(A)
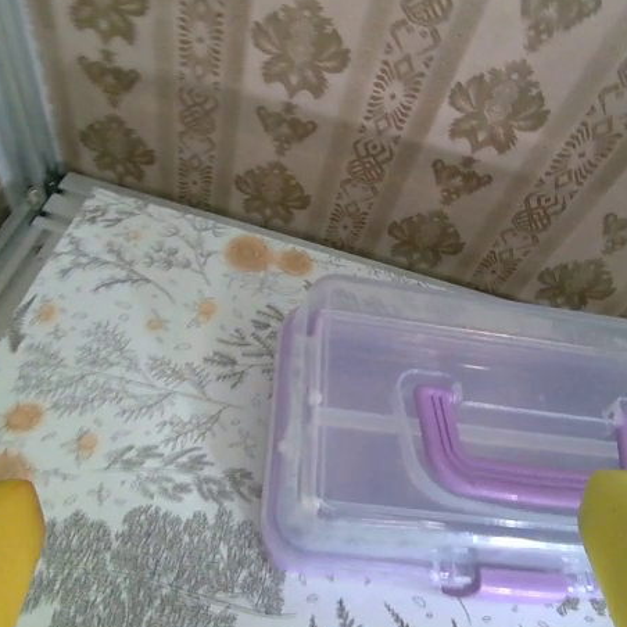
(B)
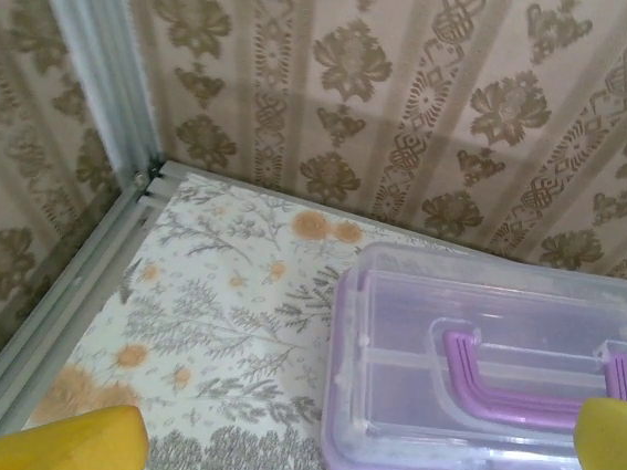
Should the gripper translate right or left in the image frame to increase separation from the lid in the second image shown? Left.
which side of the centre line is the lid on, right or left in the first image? Right.
